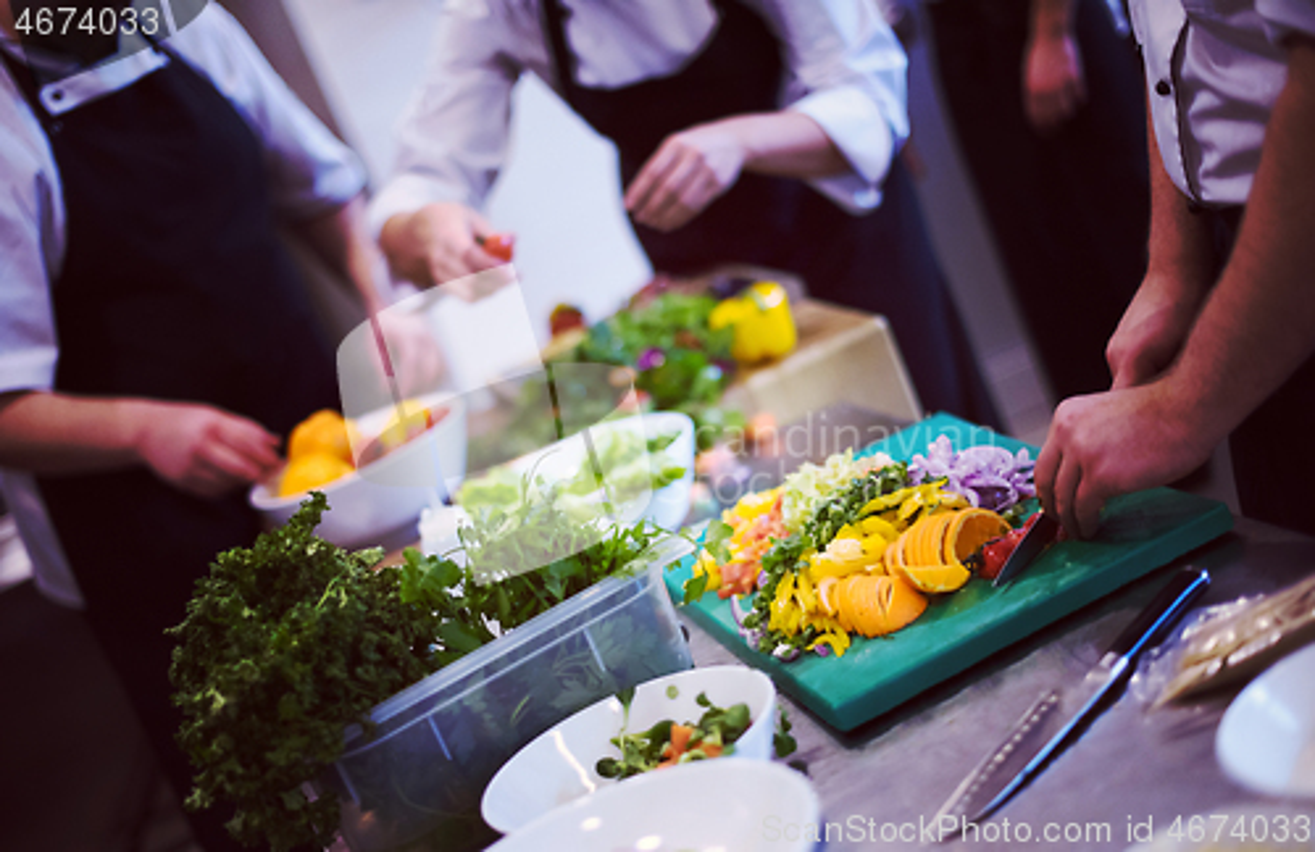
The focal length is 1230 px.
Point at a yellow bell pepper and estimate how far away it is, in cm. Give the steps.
Location: (758, 322)
Edge pixels: (721, 303), (795, 343)
Size in pixels = sqrt((795 - 721)**2 + (343 - 303)**2) = 84 px
True size ~ 10.2 cm
Distance from the camera = focal length * true size / size in pixels = 1230 * 10.2 / 84 = 149.4 cm
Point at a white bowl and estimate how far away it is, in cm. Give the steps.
Location: (600, 724)
Edge pixels: (482, 803), (769, 682)
Size in pixels = sqrt((769 - 482)**2 + (803 - 682)**2) = 311 px
True size ~ 18.7 cm
Distance from the camera = focal length * true size / size in pixels = 1230 * 18.7 / 311 = 74.0 cm
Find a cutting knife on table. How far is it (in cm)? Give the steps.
Location: (1066, 711)
Edge pixels: (942, 832), (1205, 571)
Size in pixels = sqrt((1205 - 942)**2 + (832 - 571)**2) = 371 px
True size ~ 20.4 cm
Distance from the camera = focal length * true size / size in pixels = 1230 * 20.4 / 371 = 67.6 cm
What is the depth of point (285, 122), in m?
1.545
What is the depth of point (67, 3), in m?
1.342
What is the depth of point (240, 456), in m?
1.301
